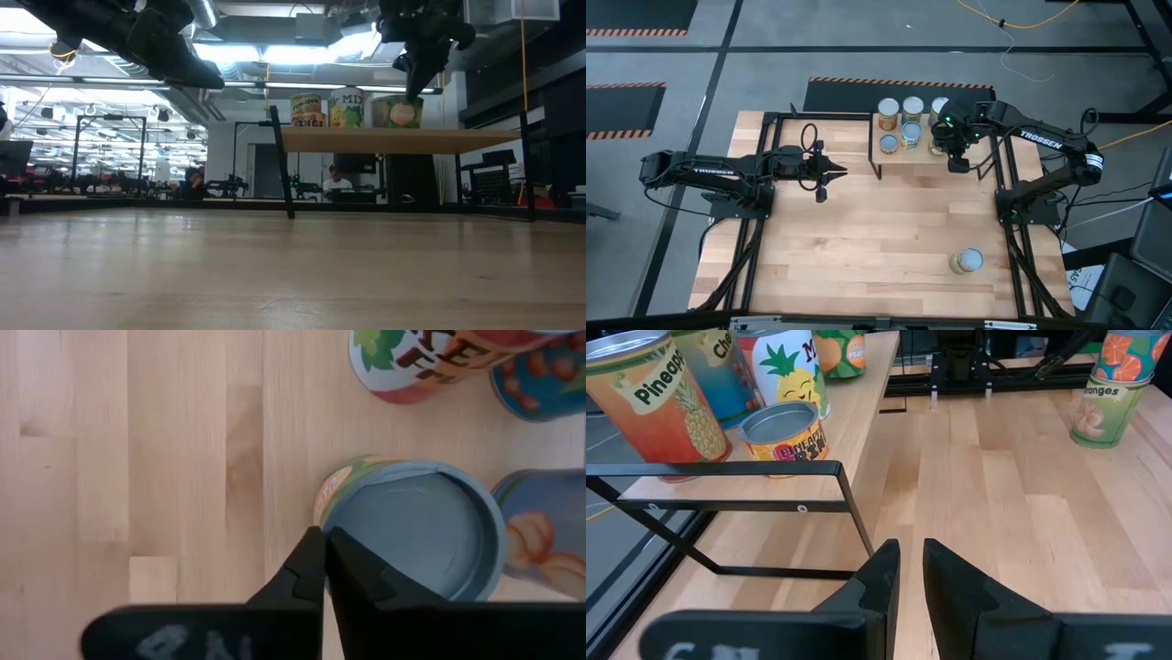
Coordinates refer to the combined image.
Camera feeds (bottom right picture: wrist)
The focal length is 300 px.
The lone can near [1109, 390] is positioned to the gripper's right.
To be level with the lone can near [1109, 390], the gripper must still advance 31.4 cm.
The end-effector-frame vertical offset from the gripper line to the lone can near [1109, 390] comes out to 5.7 cm up.
